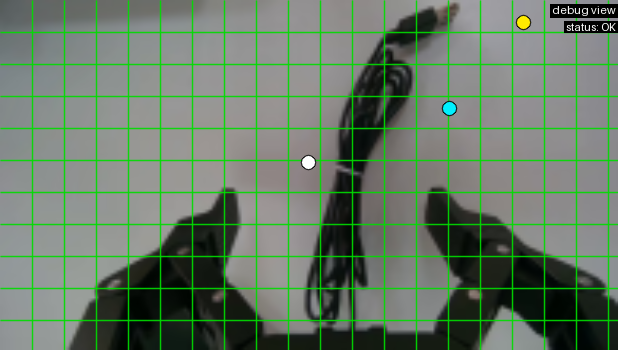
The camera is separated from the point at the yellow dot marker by fifteen centimetres.
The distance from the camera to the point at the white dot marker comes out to nineteen centimetres.
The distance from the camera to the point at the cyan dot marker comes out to sixteen centimetres.
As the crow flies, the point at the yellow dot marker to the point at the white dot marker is thirteen centimetres.
